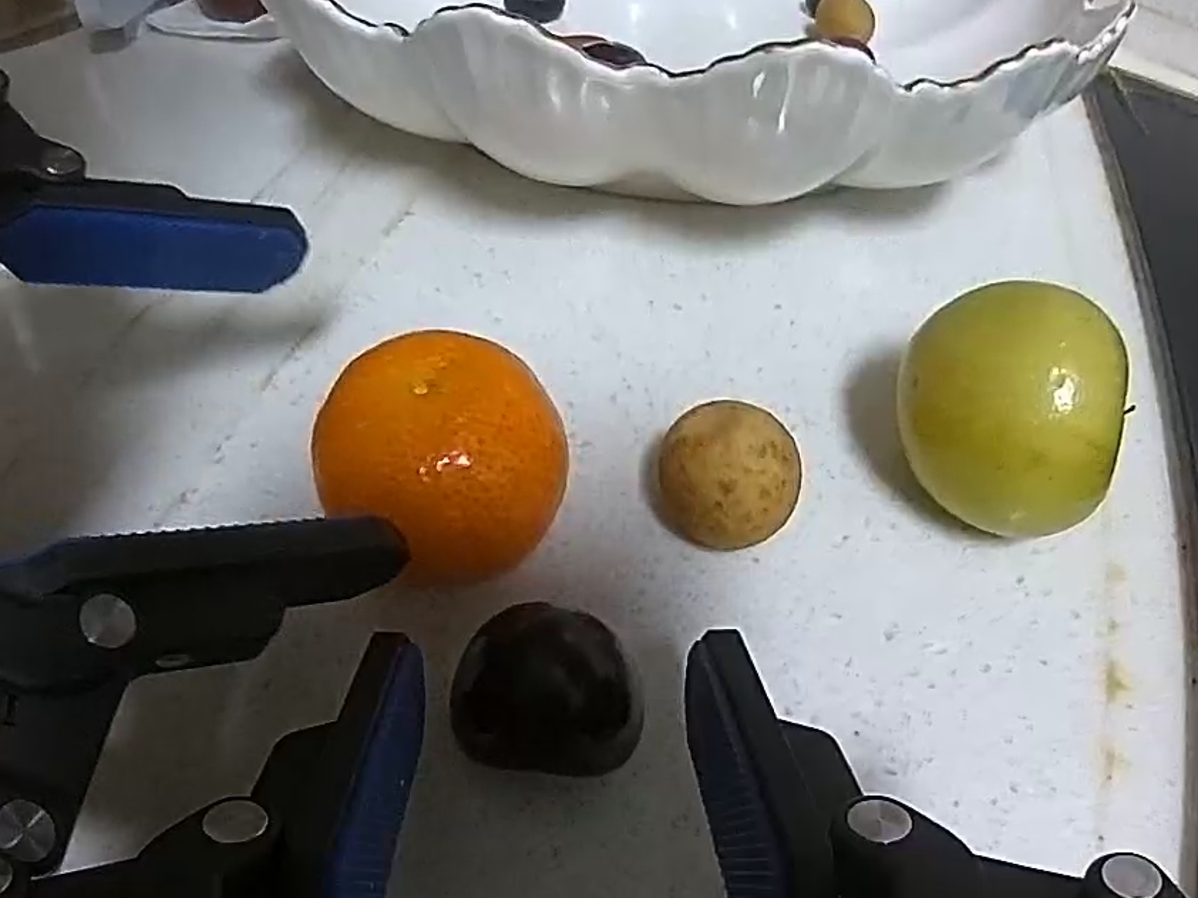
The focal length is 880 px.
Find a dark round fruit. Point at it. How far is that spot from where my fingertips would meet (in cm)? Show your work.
Where the fingertips would meet: at (559, 660), depth ≈ 12.9 cm
Dark round fruit: at (544, 688), depth ≈ 12.2 cm
Ahead = object depth - fingertip depth = 12.2 - 12.9 = -0.7 cm
Right of the fingertips ≈ -0.2 cm
Down from the fingertips ≈ 0.2 cm
Distance = sqrt(ahead^2 + right^2 + down^2) = sqrt((-0.7)^2 + (-0.2)^2 + 0.2^2) = 0.8 cm
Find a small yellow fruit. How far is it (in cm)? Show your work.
Location: (726, 457)
Edge pixels: (728, 400), (728, 550)
Span in the image = 550 - 400 = 150 px
Actual span ≈ 2.6 cm
Distance from the camera = focal length * actual span / span in the image = 880 * 2.6 / 150 = 15.3 cm
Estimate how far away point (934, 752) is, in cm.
13.2
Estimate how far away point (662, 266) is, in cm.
21.7
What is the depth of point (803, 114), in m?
0.17
